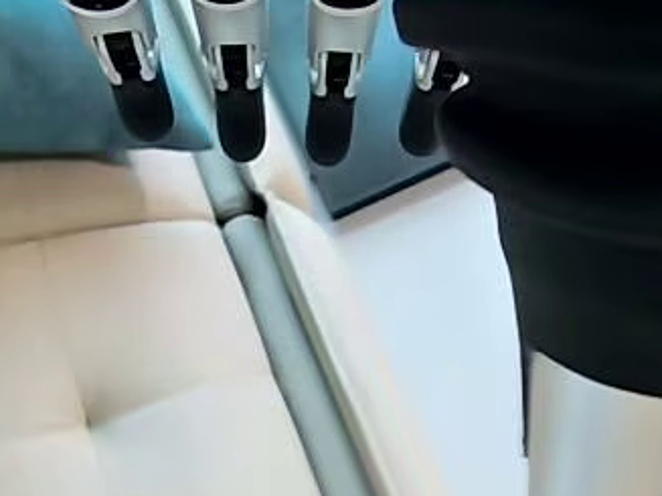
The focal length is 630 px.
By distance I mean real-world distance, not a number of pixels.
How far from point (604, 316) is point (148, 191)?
64.4cm

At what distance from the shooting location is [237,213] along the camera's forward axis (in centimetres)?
72.3

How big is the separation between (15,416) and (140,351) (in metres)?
0.117

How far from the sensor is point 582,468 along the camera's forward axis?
73 millimetres

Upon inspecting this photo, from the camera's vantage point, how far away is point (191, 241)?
65.8cm

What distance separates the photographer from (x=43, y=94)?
0.538m

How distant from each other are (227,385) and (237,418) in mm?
32

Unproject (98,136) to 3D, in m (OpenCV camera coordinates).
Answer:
(-0.235, -0.112, 0.626)

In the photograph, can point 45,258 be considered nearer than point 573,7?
No

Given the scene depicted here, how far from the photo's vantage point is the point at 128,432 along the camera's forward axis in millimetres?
533

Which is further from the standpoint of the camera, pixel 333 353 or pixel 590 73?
pixel 333 353

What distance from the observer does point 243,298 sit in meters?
0.664

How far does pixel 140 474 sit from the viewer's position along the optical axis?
1.703 feet

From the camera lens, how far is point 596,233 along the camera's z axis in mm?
55

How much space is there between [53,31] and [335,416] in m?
0.436

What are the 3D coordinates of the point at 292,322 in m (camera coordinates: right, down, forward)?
(-0.043, 0.081, 0.679)

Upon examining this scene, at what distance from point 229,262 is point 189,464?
0.736 ft

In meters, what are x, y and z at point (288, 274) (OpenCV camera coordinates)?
(-0.048, 0.029, 0.697)

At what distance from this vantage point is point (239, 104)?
176mm

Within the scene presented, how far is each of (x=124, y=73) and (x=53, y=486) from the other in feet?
1.447
